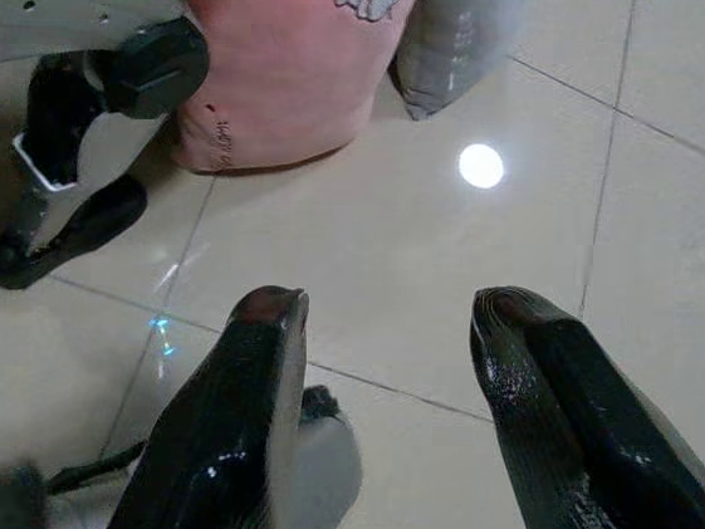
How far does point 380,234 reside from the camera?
695mm

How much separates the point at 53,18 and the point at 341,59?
0.260m

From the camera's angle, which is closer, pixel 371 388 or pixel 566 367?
pixel 566 367

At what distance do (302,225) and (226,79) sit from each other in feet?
0.801

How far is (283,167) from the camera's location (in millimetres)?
677

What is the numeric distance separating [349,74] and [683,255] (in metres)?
0.656

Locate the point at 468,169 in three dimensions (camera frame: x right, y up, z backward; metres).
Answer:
(0.170, 0.140, -0.750)

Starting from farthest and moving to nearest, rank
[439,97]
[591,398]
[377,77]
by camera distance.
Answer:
[439,97]
[377,77]
[591,398]

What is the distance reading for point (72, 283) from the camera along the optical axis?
0.594 m

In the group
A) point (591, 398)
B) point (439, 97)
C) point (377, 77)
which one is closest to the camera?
point (591, 398)

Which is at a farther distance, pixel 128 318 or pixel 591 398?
pixel 128 318

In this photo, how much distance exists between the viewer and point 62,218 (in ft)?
1.736

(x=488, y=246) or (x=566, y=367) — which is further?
(x=488, y=246)

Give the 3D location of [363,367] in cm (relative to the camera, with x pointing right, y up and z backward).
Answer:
(1.4, -13.2, -65.8)

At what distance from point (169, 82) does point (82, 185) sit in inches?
5.99

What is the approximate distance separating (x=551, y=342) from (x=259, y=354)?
0.040 meters

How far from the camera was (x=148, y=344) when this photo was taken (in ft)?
1.987

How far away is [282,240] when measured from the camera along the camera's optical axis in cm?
66.2

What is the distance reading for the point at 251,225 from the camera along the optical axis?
65.7 centimetres

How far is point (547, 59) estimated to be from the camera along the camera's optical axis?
83.0 centimetres

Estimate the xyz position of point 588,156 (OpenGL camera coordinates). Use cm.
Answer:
(37.9, 17.4, -81.7)

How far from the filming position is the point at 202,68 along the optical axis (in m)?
0.409

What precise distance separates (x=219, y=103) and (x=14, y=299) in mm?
332
